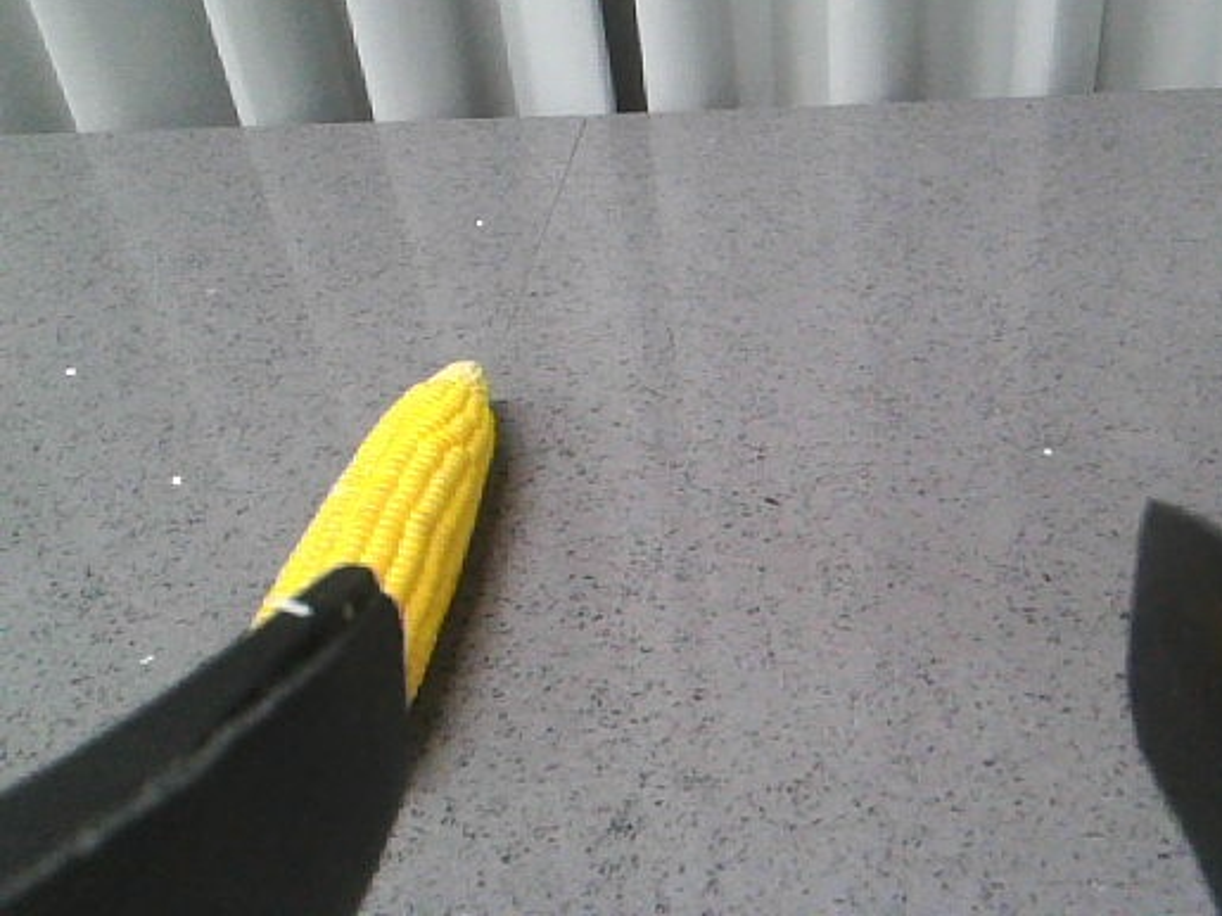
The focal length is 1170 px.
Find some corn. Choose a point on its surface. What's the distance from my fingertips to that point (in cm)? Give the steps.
Where the fingertips would meet: pixel (781, 639), depth ≈ 11.7 cm
Corn: pixel (397, 513), depth ≈ 36.9 cm
Forward = object depth − fingertip depth = 36.9 − 11.7 = 25.2 cm
Right of the fingertips ≈ -11.4 cm
Down from the fingertips ≈ 2.9 cm
Distance = √(forward² + right² + down²) = √(25.2² + (-11.4)² + 2.9²) = 27.8 cm
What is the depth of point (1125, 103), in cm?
71.1
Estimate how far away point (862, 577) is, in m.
0.395
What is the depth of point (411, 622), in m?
0.348
